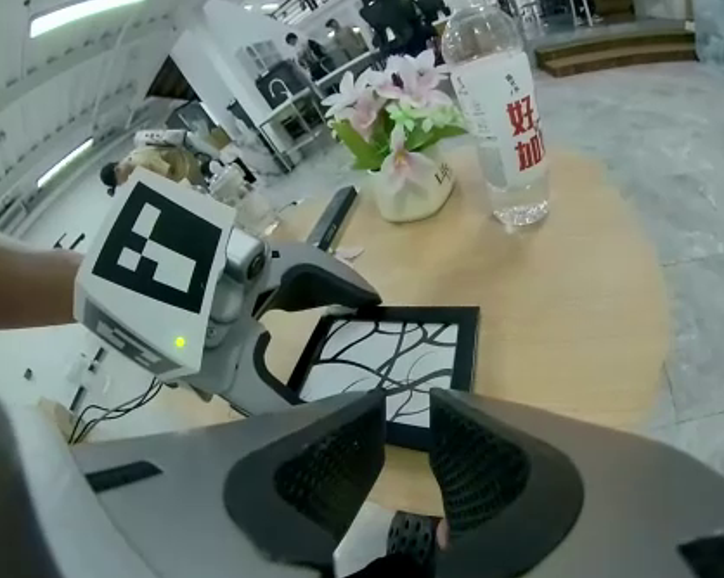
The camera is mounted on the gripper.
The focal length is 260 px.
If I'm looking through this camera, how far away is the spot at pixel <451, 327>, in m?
0.200 m.

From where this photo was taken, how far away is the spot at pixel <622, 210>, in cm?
16.9 cm.

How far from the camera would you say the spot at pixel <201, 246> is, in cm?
13.1 cm.

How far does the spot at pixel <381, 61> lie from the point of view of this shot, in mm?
2306 mm.

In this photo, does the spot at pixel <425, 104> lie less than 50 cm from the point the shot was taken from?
Yes.

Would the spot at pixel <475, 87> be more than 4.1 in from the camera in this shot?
Yes.

